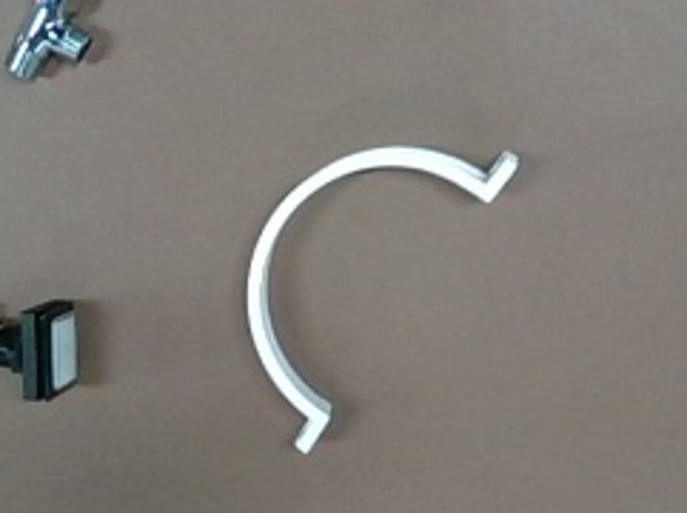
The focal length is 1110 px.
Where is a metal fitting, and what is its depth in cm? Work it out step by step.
Location: (47, 32)
Endpoints: (25, 19), (88, 46)
Span in the image = √((88 − 25)² + (46 − 19)²) = 69 px
True span ≈ 3.7 cm
Distance = focal length × true span / span in the image = 1110 × 3.7 / 69 = 59.5 cm
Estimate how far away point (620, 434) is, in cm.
61.6
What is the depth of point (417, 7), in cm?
60.0
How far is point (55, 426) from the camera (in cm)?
63.7
